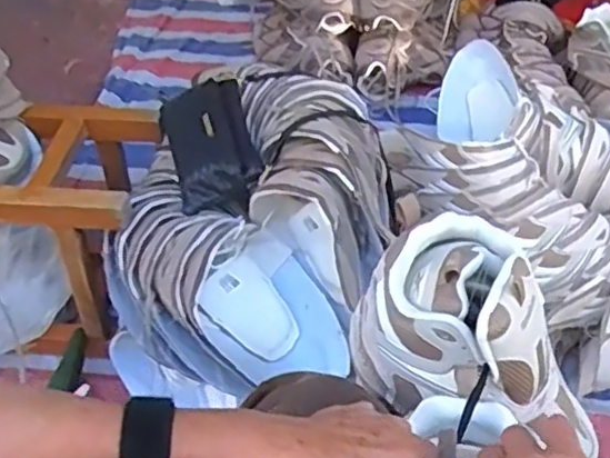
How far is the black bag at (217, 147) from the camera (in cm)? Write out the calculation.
Opposite edges: (196, 83), (236, 216)
True span ≈ 19.3 cm
Span in pixels = √((236 - 196)² + (216 - 83)²) = 139 px
Focal length ≈ 690 px
Distance from the camera = focal length · true span / span in pixels = 690 · 19.3 / 139 = 95.8 cm
